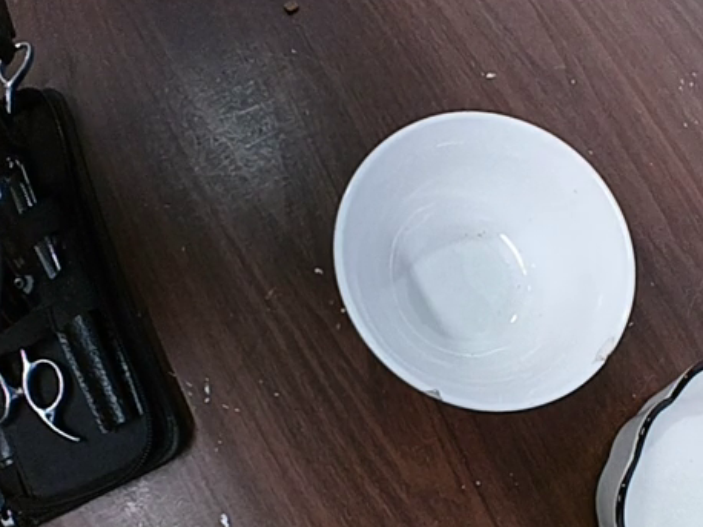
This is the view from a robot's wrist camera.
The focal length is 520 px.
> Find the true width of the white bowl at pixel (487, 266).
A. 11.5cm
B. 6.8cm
A
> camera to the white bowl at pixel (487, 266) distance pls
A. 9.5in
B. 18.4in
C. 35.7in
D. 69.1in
A
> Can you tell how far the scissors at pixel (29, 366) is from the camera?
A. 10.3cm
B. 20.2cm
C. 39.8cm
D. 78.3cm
B
